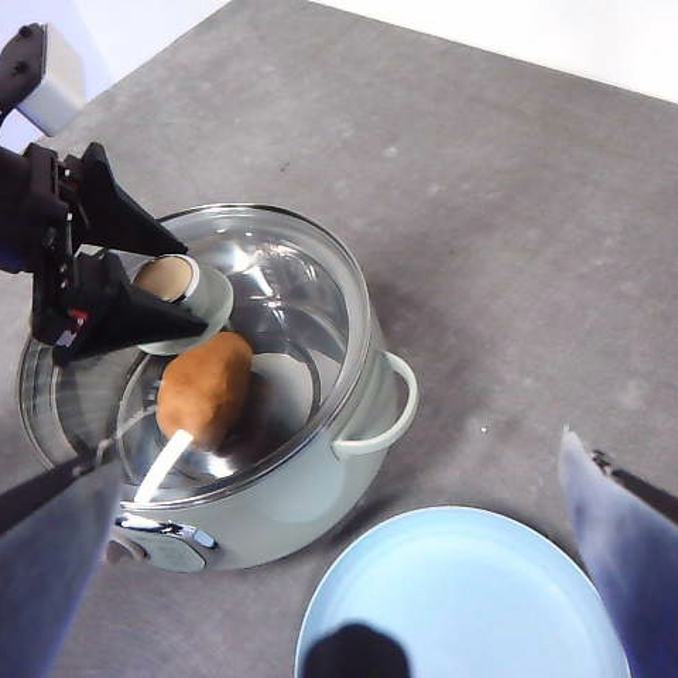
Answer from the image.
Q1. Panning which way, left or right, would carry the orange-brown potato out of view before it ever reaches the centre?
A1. right

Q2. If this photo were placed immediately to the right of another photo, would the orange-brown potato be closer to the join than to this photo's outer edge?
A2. yes

